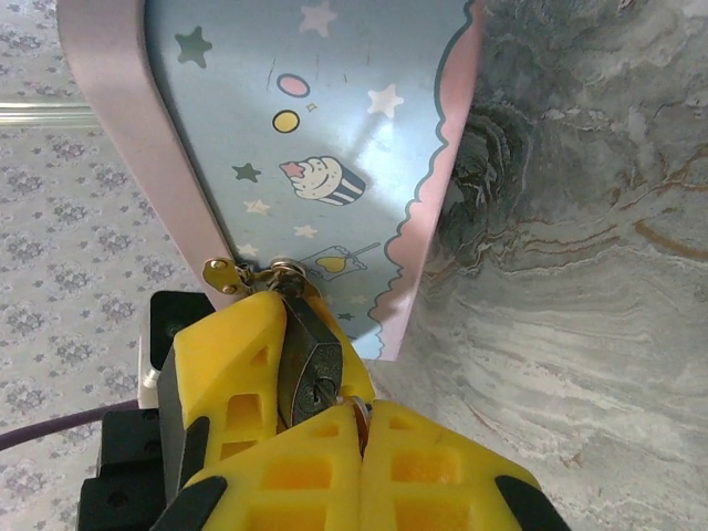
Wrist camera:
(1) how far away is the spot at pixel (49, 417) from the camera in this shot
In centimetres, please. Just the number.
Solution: 62.8
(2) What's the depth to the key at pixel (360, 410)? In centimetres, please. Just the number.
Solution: 8.7
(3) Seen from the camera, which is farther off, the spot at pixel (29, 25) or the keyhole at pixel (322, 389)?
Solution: spot at pixel (29, 25)
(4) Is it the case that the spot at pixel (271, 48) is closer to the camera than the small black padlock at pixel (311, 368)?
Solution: Yep.
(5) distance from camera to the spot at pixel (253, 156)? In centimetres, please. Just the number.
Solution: 9.7
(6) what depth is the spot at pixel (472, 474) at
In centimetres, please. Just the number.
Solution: 6.4
